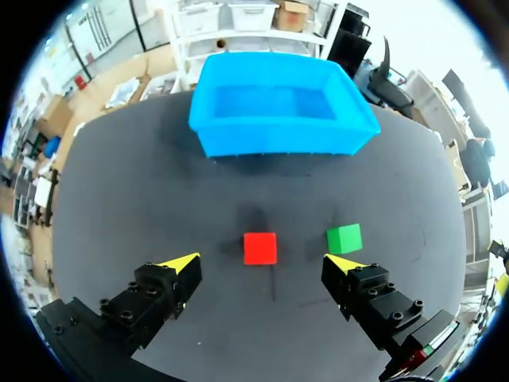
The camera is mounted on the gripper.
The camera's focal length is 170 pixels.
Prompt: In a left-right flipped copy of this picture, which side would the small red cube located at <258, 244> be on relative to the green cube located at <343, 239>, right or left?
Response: right

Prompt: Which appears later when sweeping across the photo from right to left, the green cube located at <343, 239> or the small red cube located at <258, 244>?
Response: the small red cube

